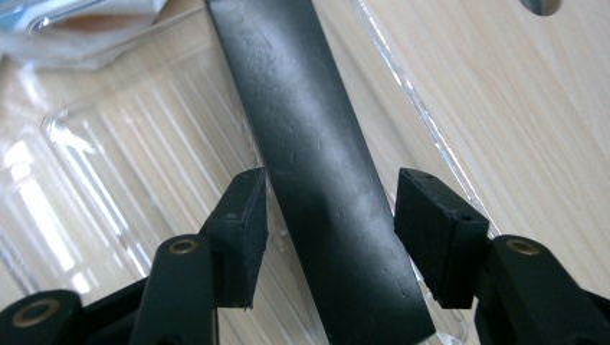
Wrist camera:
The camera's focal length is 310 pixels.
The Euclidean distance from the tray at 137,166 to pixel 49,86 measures 6 cm.
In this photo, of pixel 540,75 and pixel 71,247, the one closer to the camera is pixel 71,247.
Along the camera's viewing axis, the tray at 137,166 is 18 cm out.
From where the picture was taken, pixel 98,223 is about 17 cm away.
